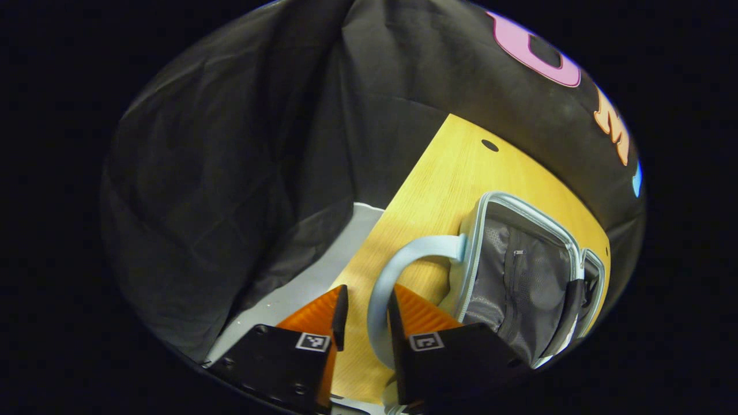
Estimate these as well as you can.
(1) Guess how far the tabletop at (450, 167) is from the lens.
1: 10.1 cm 2: 56.4 cm 3: 31.8 cm 4: 17.9 cm
Solution: 3
(2) Which object lies further away from the lens, the lid handle at (403, 253) or the spot at (492, 248)?
1: the spot at (492, 248) 2: the lid handle at (403, 253)
Solution: 1
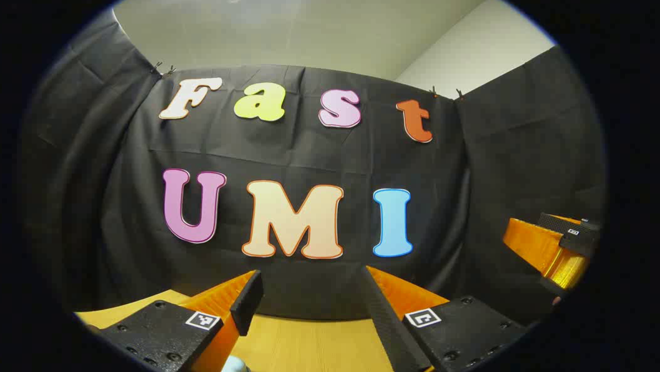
(3) Guess how far the spot at (294, 291) is from the lens.
1: 63.6 cm 2: 39.4 cm 3: 24.5 cm 4: 15.2 cm
Solution: 1
(4) Which object lies further away from the lens, the spot at (397, 147) or the spot at (270, 259)?
1: the spot at (397, 147) 2: the spot at (270, 259)
Solution: 1
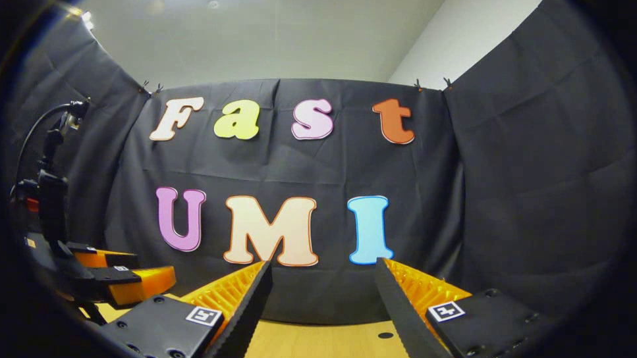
(5) Guess how far the spot at (345, 252) is from the lens.
1: 75.6 cm 2: 114.7 cm 3: 174.0 cm 4: 49.9 cm
Solution: 1
(6) Which object lies further away from the lens, the spot at (391, 106) or the spot at (409, 34)?
1: the spot at (391, 106) 2: the spot at (409, 34)
Solution: 2
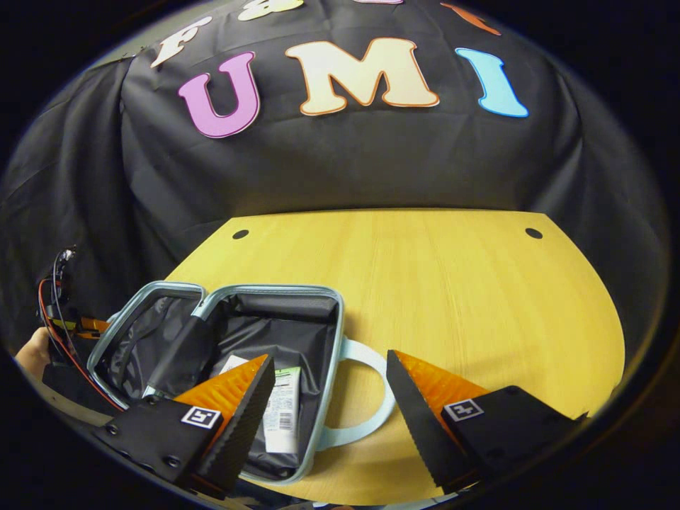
(7) Guess how far the wooden table at (439, 283) is from the lens.
1: 26.1 cm 2: 10.9 cm 3: 16.9 cm 4: 40.2 cm
Solution: 4
(8) Which object lies further away from the lens, the white skin care package at (284, 404) or the spot at (426, 236)?
1: the white skin care package at (284, 404) 2: the spot at (426, 236)
Solution: 2
